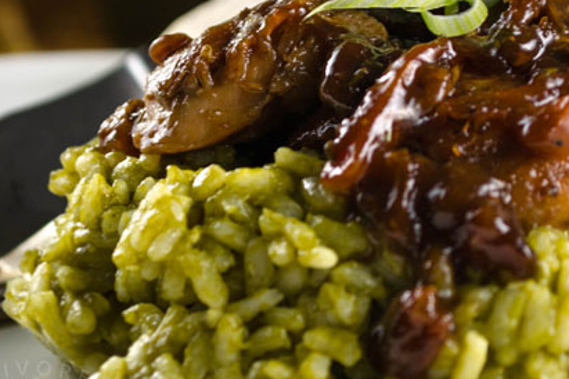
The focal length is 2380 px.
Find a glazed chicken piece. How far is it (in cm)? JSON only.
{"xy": [249, 78], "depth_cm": 36.2}
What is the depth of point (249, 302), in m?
0.335
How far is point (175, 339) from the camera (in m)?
0.336
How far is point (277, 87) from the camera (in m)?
0.364
